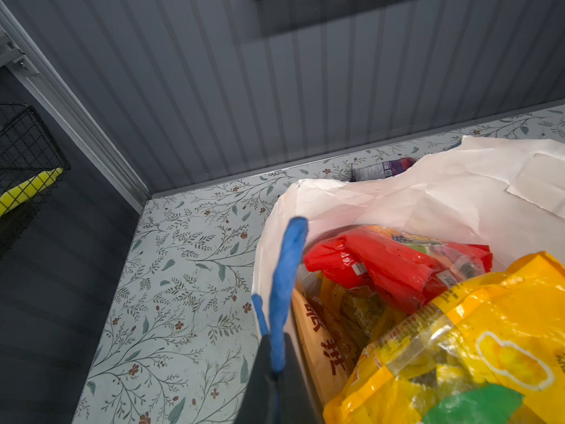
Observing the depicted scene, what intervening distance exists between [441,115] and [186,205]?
70.1 cm

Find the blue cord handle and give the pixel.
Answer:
(287, 264)

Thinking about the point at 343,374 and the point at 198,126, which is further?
the point at 198,126

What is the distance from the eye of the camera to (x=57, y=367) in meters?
0.392

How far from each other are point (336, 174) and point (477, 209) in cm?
36.8

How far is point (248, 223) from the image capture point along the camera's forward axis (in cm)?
54.2

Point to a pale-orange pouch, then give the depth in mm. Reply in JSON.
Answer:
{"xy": [321, 341], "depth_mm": 225}

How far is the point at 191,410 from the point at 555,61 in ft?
3.255

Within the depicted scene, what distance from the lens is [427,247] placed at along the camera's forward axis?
22.1cm

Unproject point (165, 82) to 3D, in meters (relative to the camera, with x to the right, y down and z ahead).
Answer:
(-0.248, -0.255, 0.493)

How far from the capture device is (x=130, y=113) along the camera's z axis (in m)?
0.530

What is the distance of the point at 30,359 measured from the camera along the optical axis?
0.358 m

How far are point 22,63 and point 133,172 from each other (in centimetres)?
27.8

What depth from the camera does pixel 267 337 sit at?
89 millimetres

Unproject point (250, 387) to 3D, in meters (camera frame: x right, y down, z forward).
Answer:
(-0.009, 0.047, 0.068)

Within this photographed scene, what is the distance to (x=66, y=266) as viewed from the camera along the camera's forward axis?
44.1 cm

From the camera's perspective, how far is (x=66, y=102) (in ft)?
1.574

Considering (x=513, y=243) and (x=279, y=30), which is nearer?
(x=513, y=243)

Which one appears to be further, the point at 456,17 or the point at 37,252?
the point at 456,17
